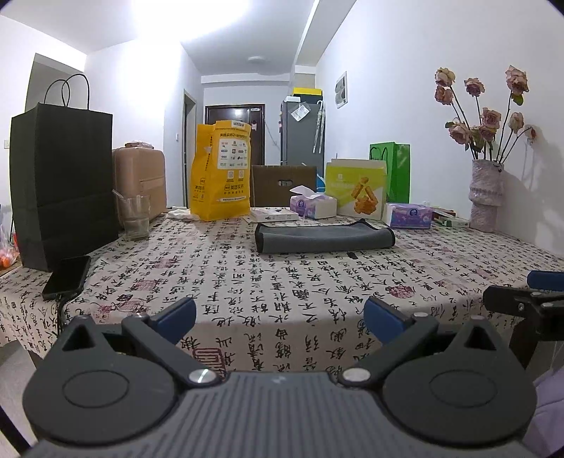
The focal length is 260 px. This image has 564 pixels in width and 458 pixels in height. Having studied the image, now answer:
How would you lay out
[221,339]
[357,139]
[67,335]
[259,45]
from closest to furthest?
1. [67,335]
2. [221,339]
3. [357,139]
4. [259,45]

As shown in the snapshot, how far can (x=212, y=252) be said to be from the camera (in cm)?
50.0

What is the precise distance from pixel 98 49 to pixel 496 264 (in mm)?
4248

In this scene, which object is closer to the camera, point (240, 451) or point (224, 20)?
point (240, 451)

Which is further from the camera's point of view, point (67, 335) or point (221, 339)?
point (221, 339)

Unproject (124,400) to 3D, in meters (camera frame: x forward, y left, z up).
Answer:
(0.043, 0.035, -0.037)

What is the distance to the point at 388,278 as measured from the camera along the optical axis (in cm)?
38.6

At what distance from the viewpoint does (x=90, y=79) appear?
2301 mm

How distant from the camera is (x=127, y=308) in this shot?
283 millimetres

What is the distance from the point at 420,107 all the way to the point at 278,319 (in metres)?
1.39

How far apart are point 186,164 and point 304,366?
12.930ft

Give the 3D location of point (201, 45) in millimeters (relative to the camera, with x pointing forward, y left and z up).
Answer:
(2879, 1111, 2678)

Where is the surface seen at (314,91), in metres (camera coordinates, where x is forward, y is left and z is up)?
(3.210, -0.471, 1.984)

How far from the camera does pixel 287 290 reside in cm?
35.3

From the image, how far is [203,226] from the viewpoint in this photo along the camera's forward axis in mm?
714

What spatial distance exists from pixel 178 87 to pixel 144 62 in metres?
0.70

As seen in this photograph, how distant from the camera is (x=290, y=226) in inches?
26.16

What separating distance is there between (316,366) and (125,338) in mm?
264

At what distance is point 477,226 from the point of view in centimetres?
69.6

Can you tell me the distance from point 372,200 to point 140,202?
0.68 metres

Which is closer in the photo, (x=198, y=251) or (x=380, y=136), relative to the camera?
(x=198, y=251)

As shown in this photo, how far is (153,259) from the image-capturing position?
45.1 centimetres

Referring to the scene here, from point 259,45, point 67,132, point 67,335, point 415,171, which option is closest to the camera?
point 67,335
